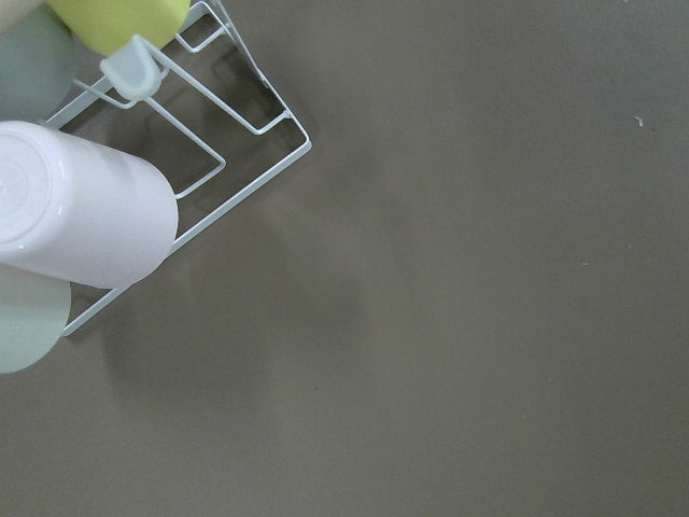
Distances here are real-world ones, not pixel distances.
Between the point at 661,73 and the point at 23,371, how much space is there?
1.632 feet

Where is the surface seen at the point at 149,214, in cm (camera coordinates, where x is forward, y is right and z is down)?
(25.0, -9.8, -2.3)

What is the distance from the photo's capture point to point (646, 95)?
1.119 ft

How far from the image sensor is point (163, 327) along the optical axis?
357 mm

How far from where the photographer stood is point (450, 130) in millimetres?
350

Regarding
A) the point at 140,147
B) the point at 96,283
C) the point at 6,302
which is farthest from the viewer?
the point at 140,147

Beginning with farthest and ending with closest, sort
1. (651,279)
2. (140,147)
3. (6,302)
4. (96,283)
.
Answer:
1. (140,147)
2. (651,279)
3. (96,283)
4. (6,302)

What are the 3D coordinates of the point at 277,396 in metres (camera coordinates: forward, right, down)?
(0.347, -0.047, 0.094)

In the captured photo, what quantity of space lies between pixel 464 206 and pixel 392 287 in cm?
7.5

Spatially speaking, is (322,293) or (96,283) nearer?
(96,283)

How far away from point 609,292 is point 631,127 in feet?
0.37

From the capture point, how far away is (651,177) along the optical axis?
33.7 centimetres

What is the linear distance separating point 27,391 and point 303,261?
0.22 m

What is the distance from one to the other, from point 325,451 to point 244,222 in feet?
0.55

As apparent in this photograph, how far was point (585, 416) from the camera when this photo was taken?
329 millimetres

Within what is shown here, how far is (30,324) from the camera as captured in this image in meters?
0.26

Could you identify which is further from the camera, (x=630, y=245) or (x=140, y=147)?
(x=140, y=147)

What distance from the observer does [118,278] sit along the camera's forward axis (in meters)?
0.26

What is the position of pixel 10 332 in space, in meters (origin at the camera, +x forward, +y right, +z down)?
(0.246, -0.165, 0.035)

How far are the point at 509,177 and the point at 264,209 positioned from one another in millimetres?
172

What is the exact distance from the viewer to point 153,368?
1.165ft

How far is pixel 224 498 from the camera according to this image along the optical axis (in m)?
0.34
